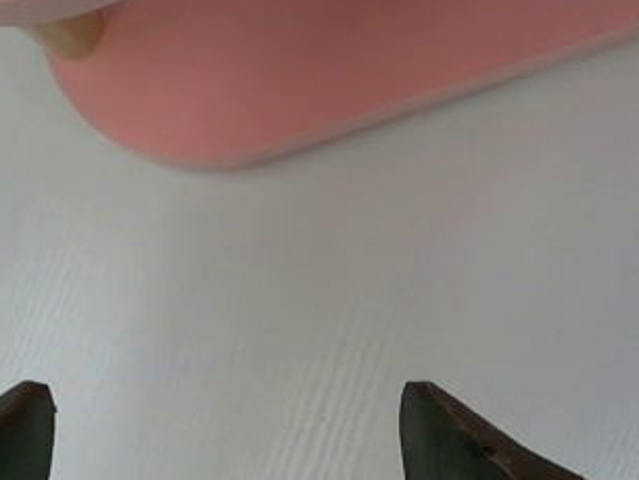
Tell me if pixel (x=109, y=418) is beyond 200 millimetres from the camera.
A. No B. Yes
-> B
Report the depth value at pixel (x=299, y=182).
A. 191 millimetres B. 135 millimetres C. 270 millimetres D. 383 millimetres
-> D
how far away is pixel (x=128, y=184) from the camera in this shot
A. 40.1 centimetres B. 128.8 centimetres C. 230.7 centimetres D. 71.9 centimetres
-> A
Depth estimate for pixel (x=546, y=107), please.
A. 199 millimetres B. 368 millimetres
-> B
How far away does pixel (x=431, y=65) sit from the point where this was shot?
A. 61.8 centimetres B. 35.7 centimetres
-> B
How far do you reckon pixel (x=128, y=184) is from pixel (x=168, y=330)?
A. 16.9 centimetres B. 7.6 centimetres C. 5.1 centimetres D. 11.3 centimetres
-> B
